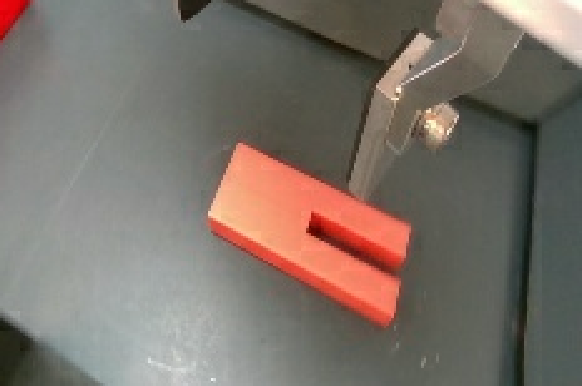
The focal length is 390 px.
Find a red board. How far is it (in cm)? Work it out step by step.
Location: (282, 216)
Opposite edges: (218, 189), (392, 273)
Apparent span = √((392 − 218)² + (273 − 189)²) = 193 px
Actual span ≈ 10.0 cm
Distance from the camera = focal length × actual span / apparent span = 390 × 10.0 / 193 = 20.2 cm
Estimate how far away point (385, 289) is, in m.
0.19
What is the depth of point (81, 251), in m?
0.22
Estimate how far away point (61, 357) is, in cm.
19.3
